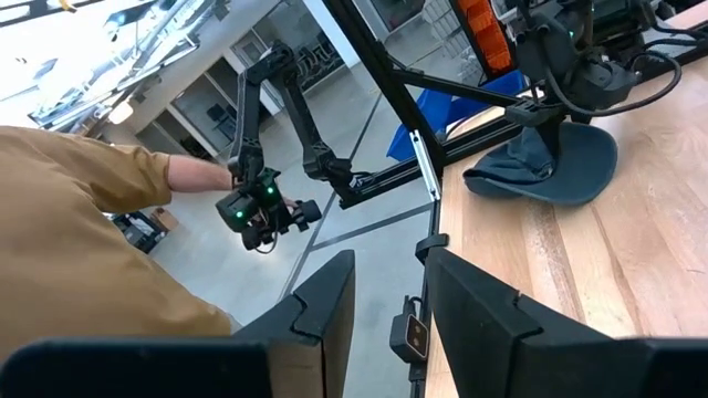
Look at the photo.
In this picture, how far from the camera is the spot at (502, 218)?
In this image, the depth of the spot at (502, 218) is roughly 55.7 cm.

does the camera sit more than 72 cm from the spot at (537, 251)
no

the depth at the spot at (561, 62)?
The spot at (561, 62) appears at a camera distance of 42.3 cm.

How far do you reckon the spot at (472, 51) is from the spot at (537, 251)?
The spot at (537, 251) lies at a distance from the spot at (472, 51) of about 254.5 cm.

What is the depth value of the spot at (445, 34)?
The distance from the camera to the spot at (445, 34) is 263.9 cm.

